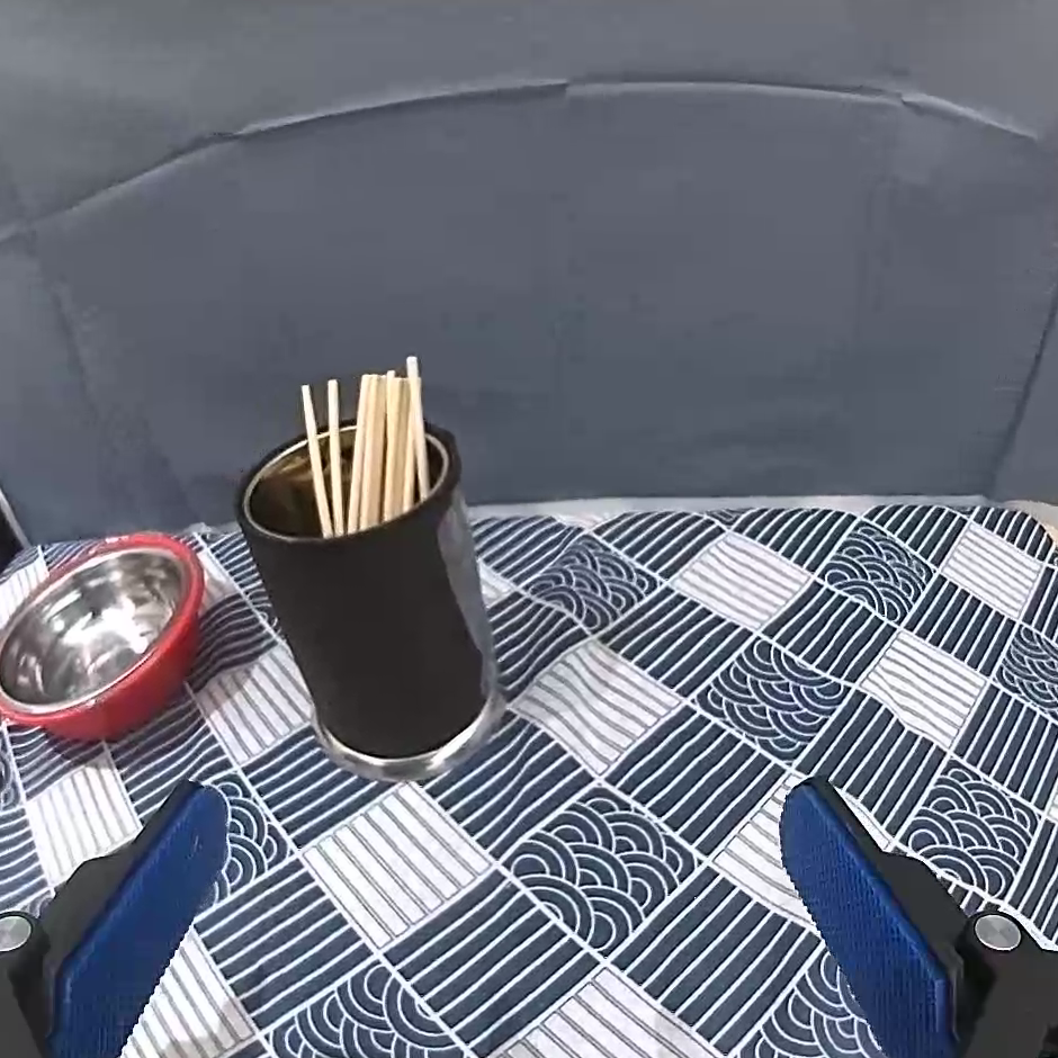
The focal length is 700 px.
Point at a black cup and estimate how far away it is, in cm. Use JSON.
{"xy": [379, 612], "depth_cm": 30.4}
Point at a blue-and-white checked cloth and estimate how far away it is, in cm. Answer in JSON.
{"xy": [529, 1009], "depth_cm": 27.3}
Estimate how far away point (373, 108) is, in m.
0.343
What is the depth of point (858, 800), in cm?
32.4
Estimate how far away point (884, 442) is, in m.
0.465
